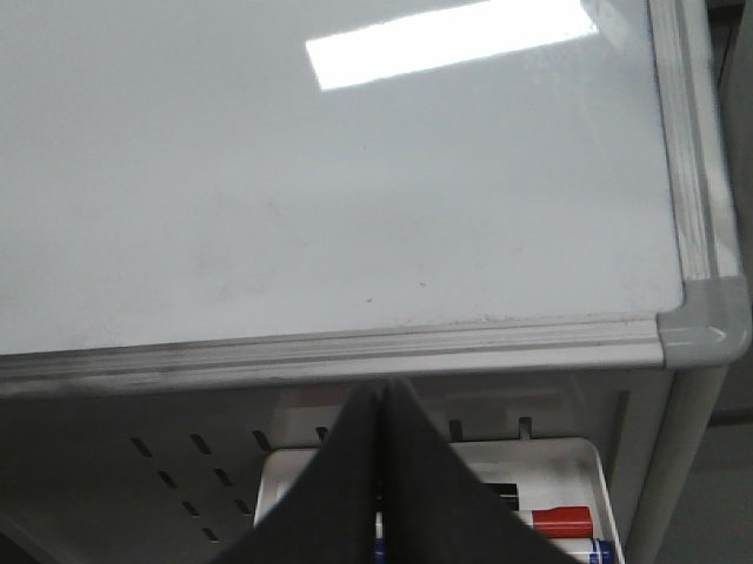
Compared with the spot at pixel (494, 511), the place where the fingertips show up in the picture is higher.
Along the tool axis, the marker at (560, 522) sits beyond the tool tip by 15 cm.
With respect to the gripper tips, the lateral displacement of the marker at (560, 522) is 10 cm right.
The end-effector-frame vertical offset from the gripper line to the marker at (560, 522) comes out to 17 cm down.
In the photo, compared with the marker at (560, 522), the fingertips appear higher.
